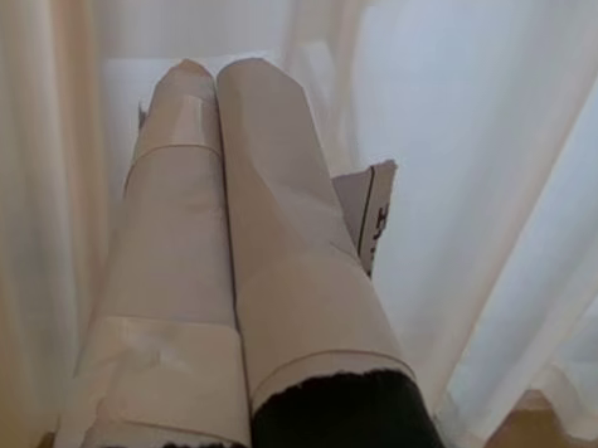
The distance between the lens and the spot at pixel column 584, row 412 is 134.9 cm.
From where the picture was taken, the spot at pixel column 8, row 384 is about 98.7 cm away.
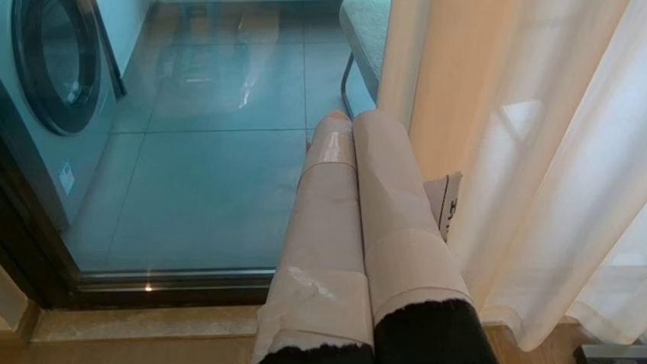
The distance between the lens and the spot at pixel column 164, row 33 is 76.7 cm.
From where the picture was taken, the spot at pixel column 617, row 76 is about 70.2 cm away.
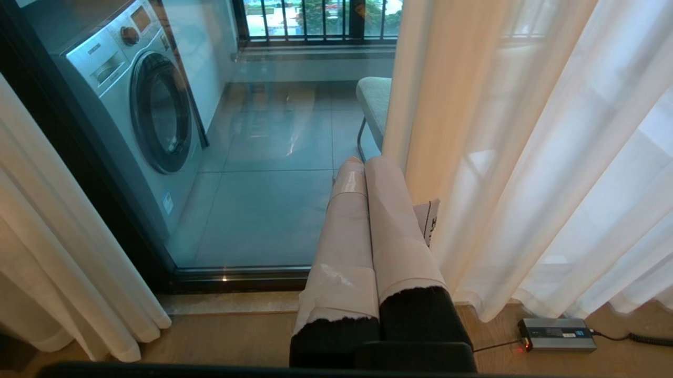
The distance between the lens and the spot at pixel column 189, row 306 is 127.2 cm.
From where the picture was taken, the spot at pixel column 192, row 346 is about 117.8 cm away.
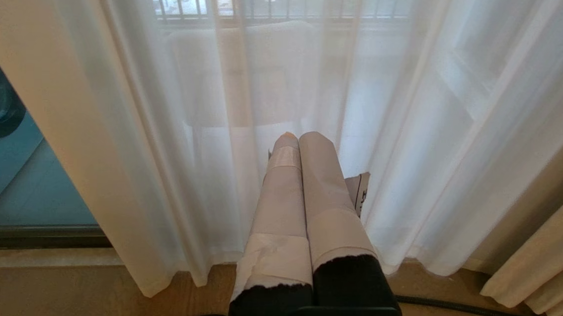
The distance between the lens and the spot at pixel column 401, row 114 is 67.6 cm.
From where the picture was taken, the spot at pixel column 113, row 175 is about 78.2 cm away.
